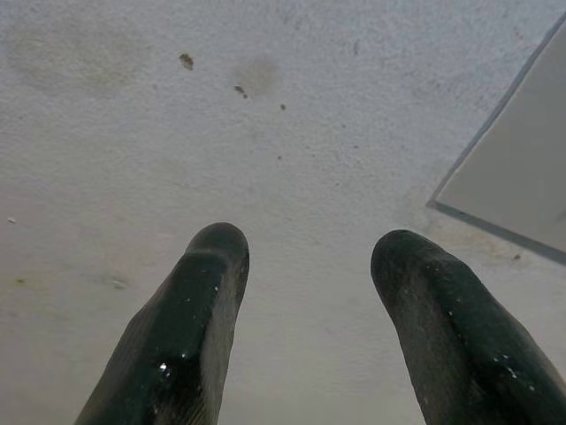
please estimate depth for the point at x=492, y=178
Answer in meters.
0.229 m.
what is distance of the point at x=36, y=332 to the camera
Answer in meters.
0.329 m.
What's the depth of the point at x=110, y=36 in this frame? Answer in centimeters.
19.5 cm.
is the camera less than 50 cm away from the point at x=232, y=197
Yes.
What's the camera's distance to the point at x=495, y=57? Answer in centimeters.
19.2 cm.
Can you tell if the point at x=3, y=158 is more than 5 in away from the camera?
Yes.
